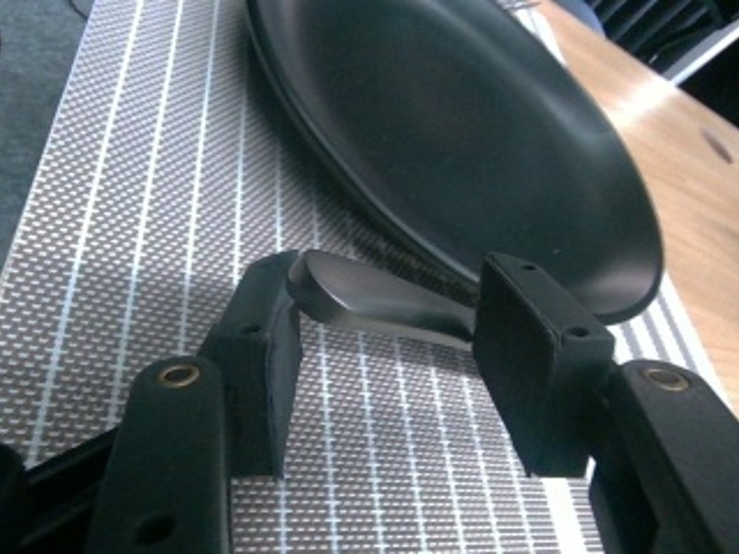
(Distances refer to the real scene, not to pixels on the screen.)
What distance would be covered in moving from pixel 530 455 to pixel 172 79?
0.491 ft

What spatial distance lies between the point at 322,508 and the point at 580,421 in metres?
0.065

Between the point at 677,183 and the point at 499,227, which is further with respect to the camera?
the point at 677,183

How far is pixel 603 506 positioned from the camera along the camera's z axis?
0.073 meters

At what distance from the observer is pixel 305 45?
0.191m

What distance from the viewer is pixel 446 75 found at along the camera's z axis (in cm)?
24.8

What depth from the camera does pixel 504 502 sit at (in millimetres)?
147

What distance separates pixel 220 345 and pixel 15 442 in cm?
5.1

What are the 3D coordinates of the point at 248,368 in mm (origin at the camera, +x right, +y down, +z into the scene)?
(-18, 14, 73)

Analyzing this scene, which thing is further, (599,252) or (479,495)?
(599,252)

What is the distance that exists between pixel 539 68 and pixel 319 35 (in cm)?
14.1

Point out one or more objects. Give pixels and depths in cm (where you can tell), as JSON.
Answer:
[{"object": "plate", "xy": [456, 128], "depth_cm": 23.1}, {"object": "handle", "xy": [375, 303]}]

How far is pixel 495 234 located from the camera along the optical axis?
0.200 m

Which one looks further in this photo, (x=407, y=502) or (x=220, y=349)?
(x=407, y=502)

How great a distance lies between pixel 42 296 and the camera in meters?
0.105

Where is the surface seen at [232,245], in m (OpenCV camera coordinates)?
(-0.039, -0.009, 0.139)

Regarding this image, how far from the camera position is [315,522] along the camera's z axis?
0.114m

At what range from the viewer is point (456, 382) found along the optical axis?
0.161 metres
